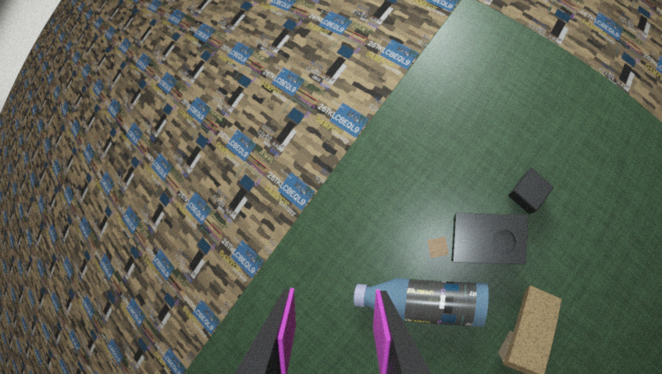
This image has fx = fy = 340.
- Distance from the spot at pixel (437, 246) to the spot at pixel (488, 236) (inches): 2.8 inches
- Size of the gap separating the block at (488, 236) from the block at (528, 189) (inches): 0.6 inches
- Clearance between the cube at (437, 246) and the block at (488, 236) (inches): 0.2 inches
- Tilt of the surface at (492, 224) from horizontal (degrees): 0°
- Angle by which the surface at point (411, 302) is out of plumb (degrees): 87°
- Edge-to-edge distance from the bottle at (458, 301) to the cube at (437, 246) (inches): 1.1 inches
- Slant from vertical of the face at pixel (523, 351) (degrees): 55°
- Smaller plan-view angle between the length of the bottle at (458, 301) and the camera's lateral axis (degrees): 5°
